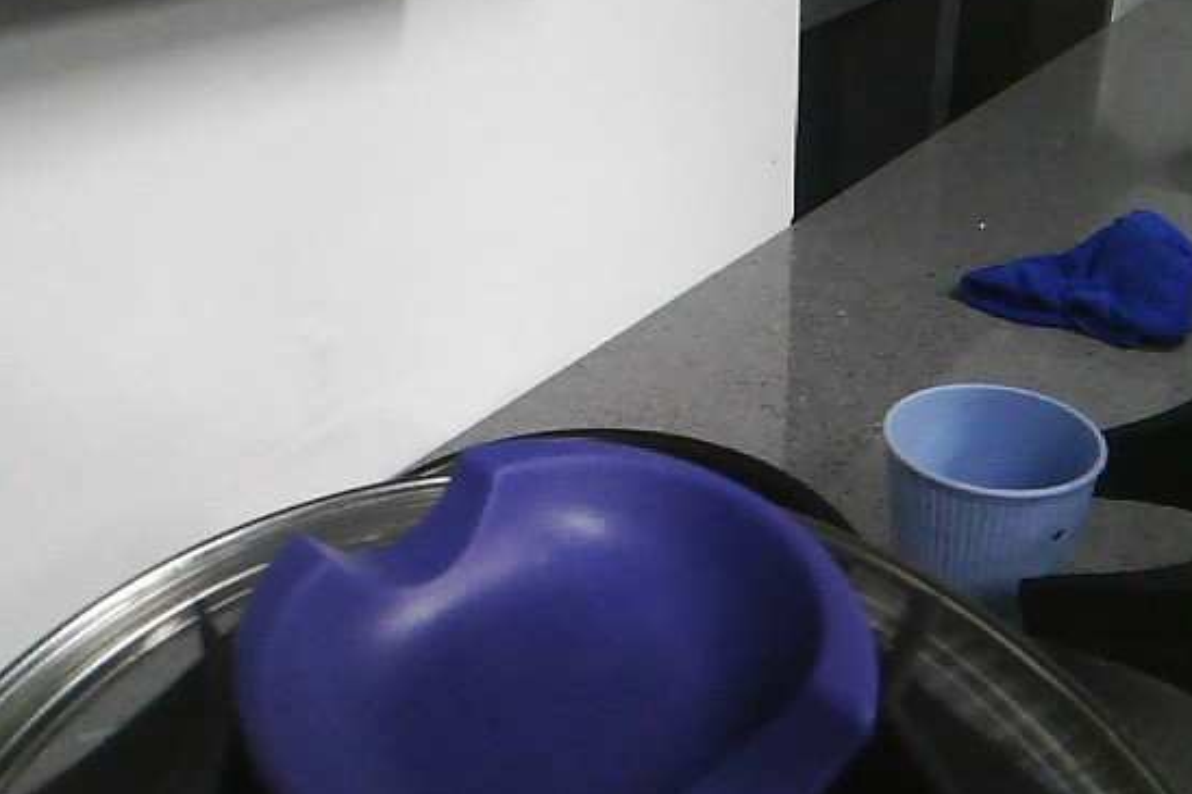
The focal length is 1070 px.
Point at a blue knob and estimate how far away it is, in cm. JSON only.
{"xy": [555, 681], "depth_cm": 9.6}
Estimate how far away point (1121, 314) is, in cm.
69.9
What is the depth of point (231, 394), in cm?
52.0
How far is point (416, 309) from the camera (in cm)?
60.4
